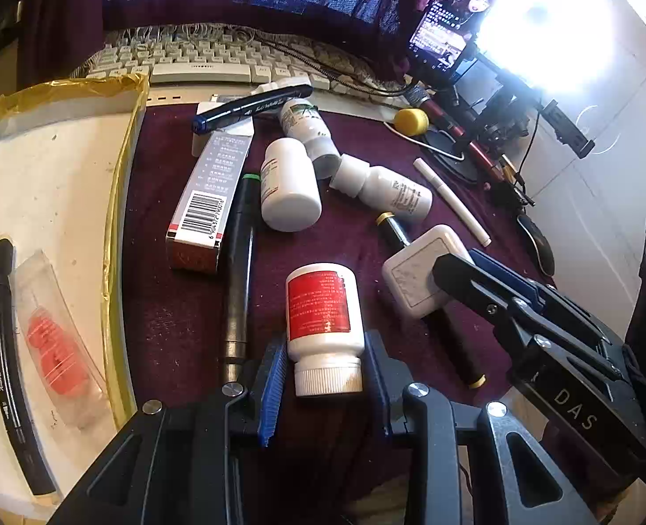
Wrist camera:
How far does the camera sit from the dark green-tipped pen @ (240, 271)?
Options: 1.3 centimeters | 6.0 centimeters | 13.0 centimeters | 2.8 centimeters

13.0 centimeters

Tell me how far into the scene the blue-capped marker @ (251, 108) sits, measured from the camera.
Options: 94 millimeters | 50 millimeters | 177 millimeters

177 millimeters

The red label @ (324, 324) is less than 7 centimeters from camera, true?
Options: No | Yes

No

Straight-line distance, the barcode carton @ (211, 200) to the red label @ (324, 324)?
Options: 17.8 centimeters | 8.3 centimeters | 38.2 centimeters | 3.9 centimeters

8.3 centimeters

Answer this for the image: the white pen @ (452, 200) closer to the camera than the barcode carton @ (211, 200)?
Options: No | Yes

No

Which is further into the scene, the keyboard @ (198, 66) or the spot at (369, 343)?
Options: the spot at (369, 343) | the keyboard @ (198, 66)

the keyboard @ (198, 66)

